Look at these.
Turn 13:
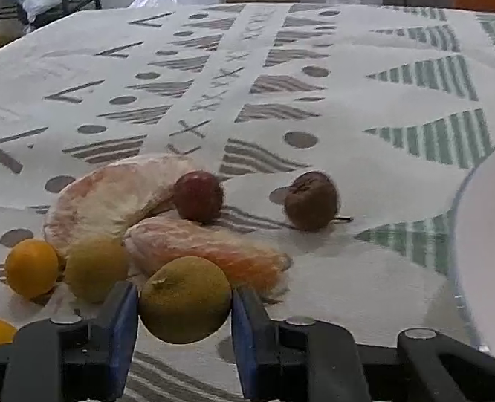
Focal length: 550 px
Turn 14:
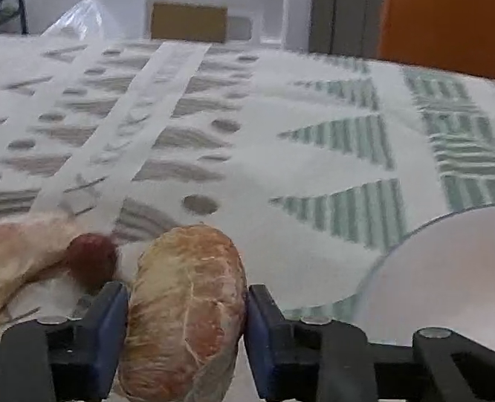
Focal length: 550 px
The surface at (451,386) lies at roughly 75 mm from the camera.
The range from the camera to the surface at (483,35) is 673 mm.
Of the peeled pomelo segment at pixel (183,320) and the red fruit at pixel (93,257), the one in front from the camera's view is the peeled pomelo segment.
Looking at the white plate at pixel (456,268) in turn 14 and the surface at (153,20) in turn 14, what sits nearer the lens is the white plate at pixel (456,268) in turn 14.
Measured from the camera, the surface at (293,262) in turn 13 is 232 mm away.
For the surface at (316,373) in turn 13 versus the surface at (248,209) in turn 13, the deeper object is the surface at (248,209) in turn 13.
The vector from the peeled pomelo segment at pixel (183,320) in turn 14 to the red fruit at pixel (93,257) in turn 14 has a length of 118 mm.
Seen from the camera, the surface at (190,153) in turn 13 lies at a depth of 303 mm.
